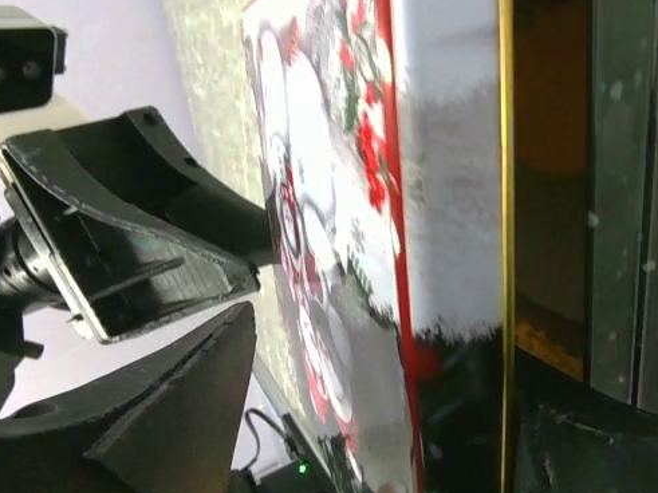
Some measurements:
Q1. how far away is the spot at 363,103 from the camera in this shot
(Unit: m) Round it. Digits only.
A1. 0.09

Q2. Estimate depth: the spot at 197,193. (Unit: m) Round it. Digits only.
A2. 0.27

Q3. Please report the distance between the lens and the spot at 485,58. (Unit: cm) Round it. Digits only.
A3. 7

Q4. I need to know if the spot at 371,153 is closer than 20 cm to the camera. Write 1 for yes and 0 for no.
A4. 1

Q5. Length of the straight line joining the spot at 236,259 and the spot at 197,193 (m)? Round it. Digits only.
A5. 0.07

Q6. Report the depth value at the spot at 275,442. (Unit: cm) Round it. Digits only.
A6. 80

